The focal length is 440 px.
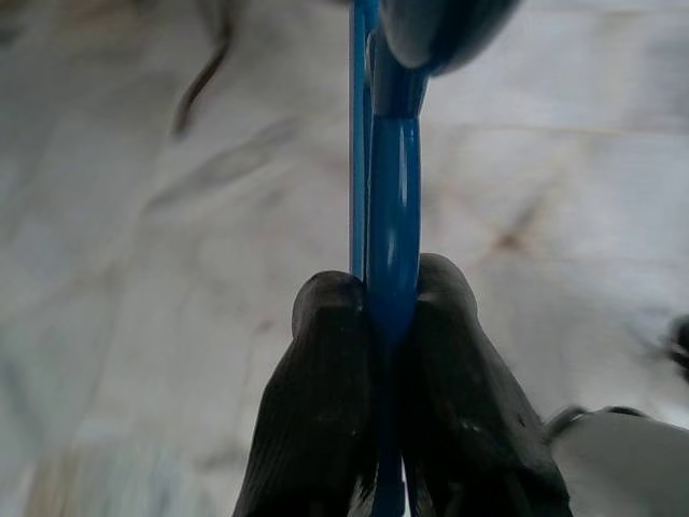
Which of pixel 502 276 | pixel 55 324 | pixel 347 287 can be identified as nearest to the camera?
pixel 347 287

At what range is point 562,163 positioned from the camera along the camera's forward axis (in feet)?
2.588

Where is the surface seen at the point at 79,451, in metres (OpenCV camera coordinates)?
(-0.501, 0.360, 0.815)

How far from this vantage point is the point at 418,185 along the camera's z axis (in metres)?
0.078

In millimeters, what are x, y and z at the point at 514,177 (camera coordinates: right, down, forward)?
(298, -146, 791)

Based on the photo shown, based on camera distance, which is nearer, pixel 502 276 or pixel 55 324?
pixel 502 276

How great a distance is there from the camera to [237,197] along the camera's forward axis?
0.858 metres

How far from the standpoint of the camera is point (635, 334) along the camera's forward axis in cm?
66.8

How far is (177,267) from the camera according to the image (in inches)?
33.48

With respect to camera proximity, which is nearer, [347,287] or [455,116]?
[347,287]

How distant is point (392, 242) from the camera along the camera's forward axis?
0.245ft

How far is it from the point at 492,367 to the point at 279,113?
884 mm

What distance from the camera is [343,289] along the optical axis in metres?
0.082

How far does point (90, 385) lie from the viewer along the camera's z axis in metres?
0.837

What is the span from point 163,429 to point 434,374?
856 millimetres

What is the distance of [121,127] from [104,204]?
0.589 feet

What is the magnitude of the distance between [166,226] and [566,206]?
75.3 centimetres

